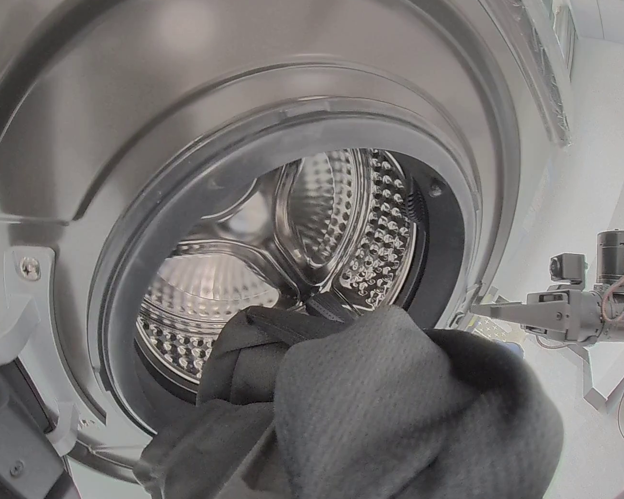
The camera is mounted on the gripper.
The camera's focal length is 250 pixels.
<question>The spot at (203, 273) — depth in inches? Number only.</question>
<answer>16.4</answer>
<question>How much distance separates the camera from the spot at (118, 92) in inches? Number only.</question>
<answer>2.5</answer>
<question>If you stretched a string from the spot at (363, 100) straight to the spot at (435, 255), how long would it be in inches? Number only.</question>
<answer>7.7</answer>
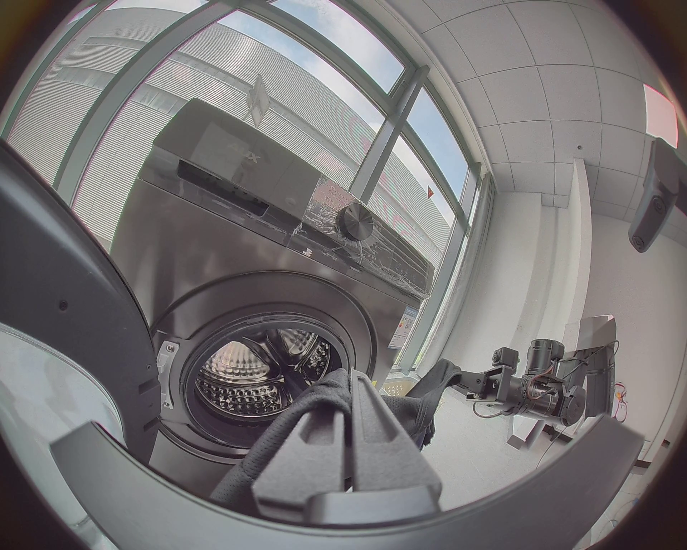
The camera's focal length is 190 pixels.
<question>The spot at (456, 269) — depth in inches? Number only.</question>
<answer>80.6</answer>
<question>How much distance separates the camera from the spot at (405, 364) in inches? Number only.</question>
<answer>77.9</answer>
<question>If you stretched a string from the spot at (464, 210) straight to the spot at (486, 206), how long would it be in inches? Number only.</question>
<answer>16.0</answer>
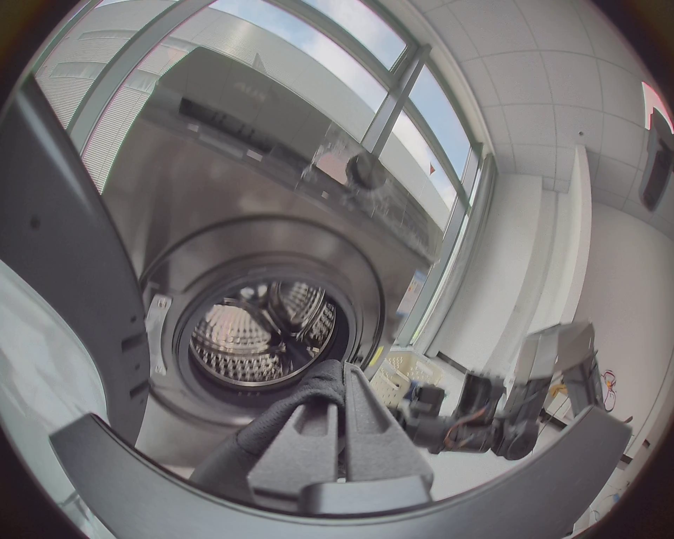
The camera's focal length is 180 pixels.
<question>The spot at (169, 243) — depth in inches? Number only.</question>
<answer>6.3</answer>
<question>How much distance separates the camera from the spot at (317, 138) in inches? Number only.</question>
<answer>8.0</answer>
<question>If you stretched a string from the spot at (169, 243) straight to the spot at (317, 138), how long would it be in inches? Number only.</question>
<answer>8.6</answer>
